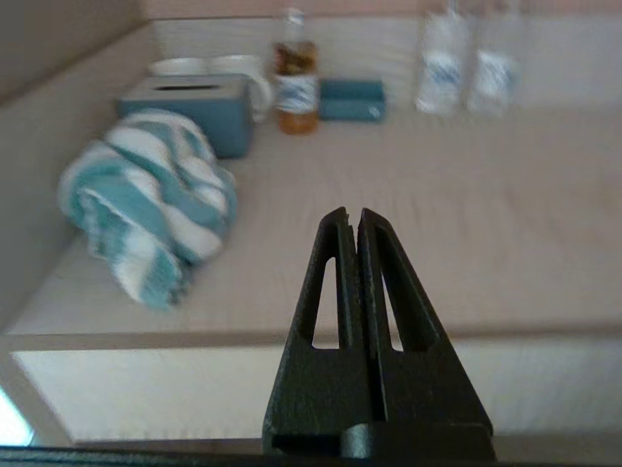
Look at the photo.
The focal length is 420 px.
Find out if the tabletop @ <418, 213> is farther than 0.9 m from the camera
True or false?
False
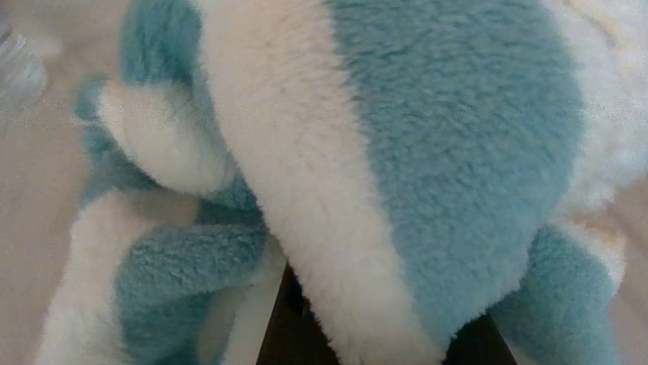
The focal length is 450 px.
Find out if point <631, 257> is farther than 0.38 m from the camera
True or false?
False
